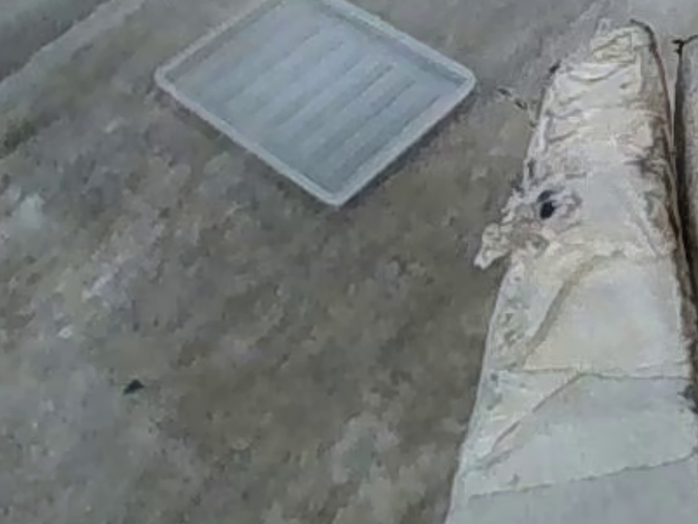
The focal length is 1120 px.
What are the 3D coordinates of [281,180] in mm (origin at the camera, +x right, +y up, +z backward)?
(-54, 73, -999)

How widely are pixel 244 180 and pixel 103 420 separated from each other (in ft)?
0.770

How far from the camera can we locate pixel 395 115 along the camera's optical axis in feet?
3.306

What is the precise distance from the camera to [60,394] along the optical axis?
0.926 metres

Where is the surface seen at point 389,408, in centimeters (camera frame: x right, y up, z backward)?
(3.3, -10.4, -83.7)

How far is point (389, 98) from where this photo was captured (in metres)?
1.022

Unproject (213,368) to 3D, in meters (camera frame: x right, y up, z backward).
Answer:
(-0.096, -0.078, -0.900)

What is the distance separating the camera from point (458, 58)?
1.033 m

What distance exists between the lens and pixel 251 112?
1057 mm

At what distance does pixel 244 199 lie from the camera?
99.5 centimetres

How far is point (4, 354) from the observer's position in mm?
965

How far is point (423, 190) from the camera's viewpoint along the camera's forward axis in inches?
37.35

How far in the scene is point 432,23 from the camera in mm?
1073
